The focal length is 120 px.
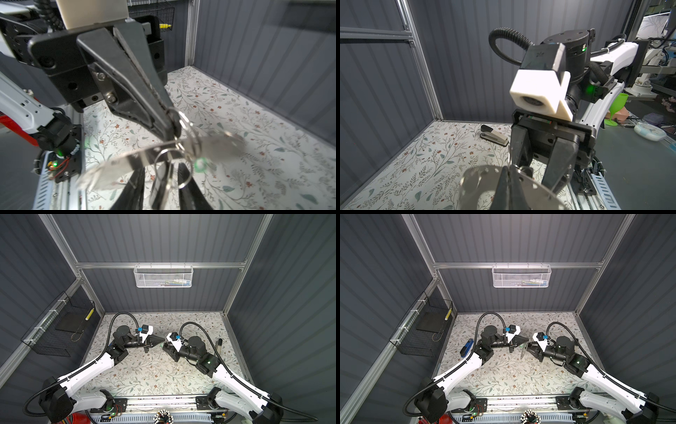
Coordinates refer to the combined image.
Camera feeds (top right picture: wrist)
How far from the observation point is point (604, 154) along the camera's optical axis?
1.684 ft

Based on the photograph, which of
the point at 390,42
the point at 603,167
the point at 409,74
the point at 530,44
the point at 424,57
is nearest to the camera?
the point at 530,44

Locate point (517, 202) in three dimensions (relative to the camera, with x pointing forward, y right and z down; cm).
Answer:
(6.1, 0.5, 4.7)

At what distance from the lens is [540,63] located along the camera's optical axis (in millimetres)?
83

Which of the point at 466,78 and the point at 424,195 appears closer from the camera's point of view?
the point at 424,195

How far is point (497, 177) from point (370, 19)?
69.5 cm

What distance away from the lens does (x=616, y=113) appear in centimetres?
70.6

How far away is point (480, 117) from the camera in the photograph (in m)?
0.79

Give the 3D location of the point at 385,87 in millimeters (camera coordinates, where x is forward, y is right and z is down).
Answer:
(498, -519, -70)

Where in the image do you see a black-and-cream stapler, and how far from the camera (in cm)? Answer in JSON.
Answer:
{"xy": [493, 137], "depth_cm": 57.5}

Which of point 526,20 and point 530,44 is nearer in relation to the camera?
point 530,44

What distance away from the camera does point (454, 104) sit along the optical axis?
2.515ft

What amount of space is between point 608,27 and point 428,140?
3.235 ft

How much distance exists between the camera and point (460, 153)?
52.6 cm

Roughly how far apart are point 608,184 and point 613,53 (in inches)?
16.07

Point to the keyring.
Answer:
[478,173]

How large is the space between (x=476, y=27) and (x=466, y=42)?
8.6 cm

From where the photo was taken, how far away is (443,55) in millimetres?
636

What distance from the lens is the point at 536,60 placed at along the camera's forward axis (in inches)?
3.39
